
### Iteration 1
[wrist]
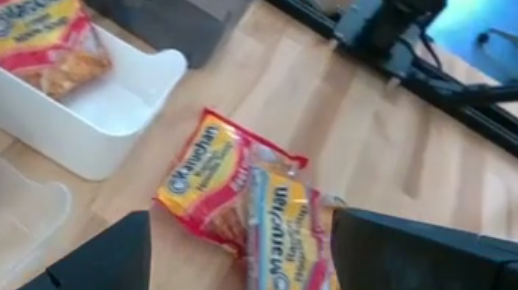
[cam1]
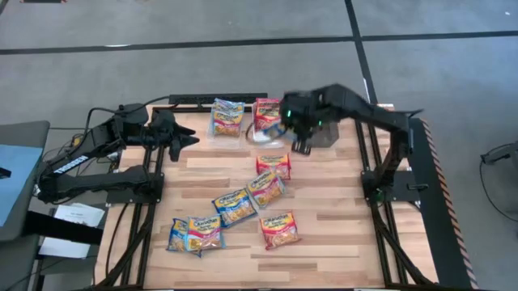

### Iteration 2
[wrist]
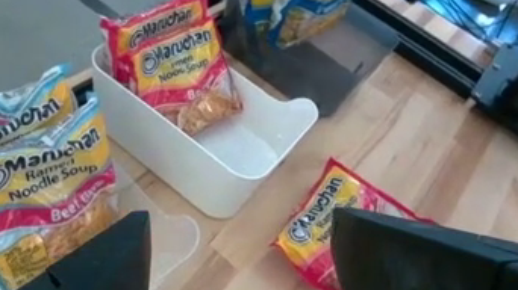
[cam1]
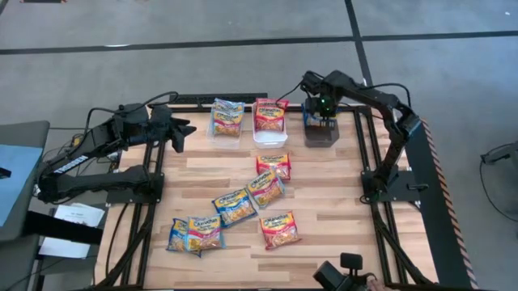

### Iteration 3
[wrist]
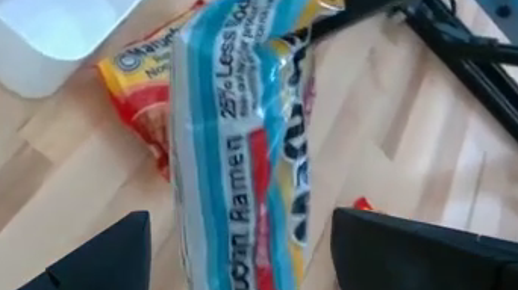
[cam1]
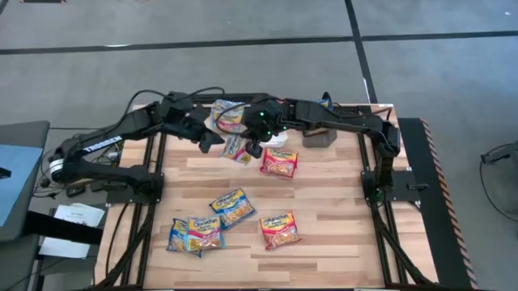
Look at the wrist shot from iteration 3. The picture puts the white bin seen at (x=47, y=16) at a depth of 14.6 in.
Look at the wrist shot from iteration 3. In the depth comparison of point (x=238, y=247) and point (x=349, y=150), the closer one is point (x=238, y=247).
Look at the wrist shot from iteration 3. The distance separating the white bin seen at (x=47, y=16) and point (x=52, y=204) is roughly 6.0 in.
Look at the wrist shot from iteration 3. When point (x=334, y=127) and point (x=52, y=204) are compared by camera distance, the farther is point (x=334, y=127).
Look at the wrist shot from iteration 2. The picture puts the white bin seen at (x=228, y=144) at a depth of 20.7 in.
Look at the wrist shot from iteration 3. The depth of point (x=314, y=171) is 19.7 in.
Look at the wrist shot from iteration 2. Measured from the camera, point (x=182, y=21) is 19.1 in away.
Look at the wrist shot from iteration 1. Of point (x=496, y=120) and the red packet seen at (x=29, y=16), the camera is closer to the red packet seen at (x=29, y=16).
